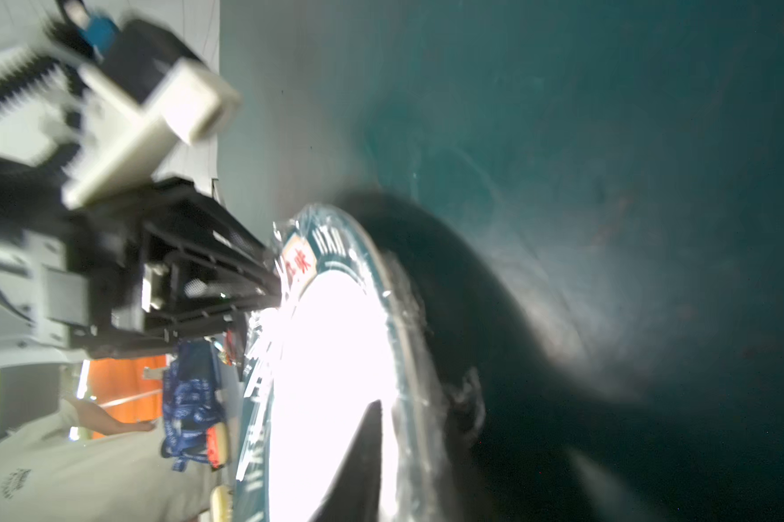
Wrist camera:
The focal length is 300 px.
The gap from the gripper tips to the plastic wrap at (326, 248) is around 76 millimeters.
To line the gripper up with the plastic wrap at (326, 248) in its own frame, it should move 36 millimeters left and 30 millimeters up.
